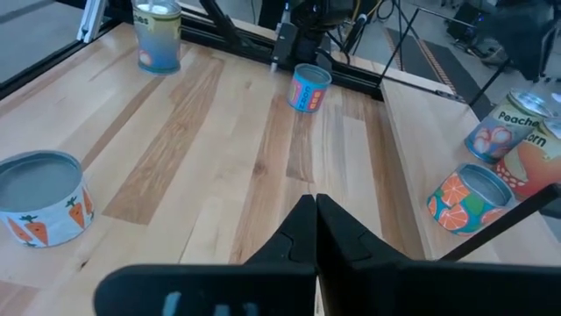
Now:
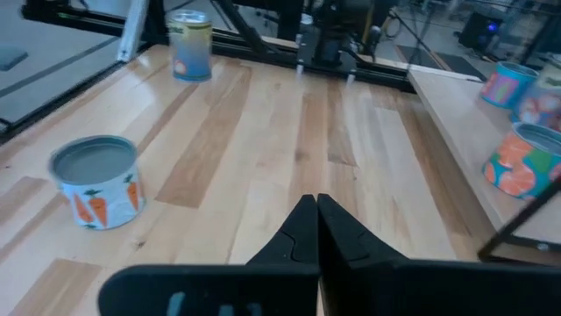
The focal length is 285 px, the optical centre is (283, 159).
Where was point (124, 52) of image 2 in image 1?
[84, 31]
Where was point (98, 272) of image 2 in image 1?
[35, 294]
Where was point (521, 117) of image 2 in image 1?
[474, 143]
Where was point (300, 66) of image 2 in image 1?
[274, 63]
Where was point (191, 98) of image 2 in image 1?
[154, 94]
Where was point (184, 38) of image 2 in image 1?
[149, 29]
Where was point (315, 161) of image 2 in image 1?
[273, 175]
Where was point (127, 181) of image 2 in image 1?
[69, 204]
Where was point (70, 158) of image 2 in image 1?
[7, 176]
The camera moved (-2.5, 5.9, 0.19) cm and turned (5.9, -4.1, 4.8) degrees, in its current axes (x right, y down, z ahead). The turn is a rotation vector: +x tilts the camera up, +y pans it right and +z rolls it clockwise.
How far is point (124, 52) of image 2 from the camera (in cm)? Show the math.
In image 1: (84, 31)
Lens distortion: small
Without the rotation = (84, 31) rotated by (-5.9, 4.1, -4.8) degrees = (111, 84)
Disparity in y = 84 − 52 = 32 px
Pixels from centre = 84 − 159 = -75 px
Depth = (focal length × move down − pixels from centre × move ahead) ÷ disparity = (285 × 5.9 − (-75) × 0.19) ÷ 32 = (1681.5 − (-14.25)) ÷ 32 = 1695.75 ÷ 32 = 53.0 cm
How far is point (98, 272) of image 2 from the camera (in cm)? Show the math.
In image 1: (35, 294)
Lens distortion: small
Without the rotation = (35, 294) rotated by (-5.9, 4.1, -4.8) degrees = (69, 343)
Disparity in y = 343 − 272 = 71 px
Pixels from centre = 343 − 159 = 184 px
Depth = (focal length × move down − pixels from centre × move ahead) ÷ disparity = (285 × 5.9 − 184 × 0.19) ÷ 71 = (1681.5 − 34.96) ÷ 71 = 1646.54 ÷ 71 = 23.2 cm
